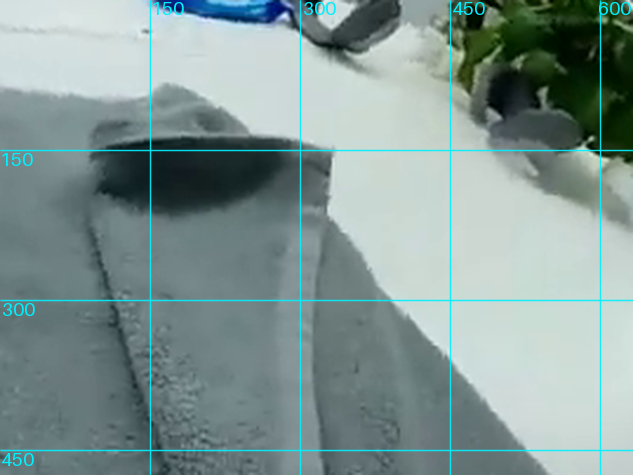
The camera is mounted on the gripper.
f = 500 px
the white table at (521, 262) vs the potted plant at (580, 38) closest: the white table
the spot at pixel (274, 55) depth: 49.6 centimeters
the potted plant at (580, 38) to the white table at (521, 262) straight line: 38.5 centimeters
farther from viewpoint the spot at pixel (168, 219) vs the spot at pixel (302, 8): the spot at pixel (302, 8)
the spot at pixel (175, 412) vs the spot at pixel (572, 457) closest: the spot at pixel (175, 412)
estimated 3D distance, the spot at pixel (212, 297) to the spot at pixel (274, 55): 38.0 centimeters
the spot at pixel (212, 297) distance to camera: 18.2 centimeters
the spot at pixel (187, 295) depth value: 17.8 centimeters
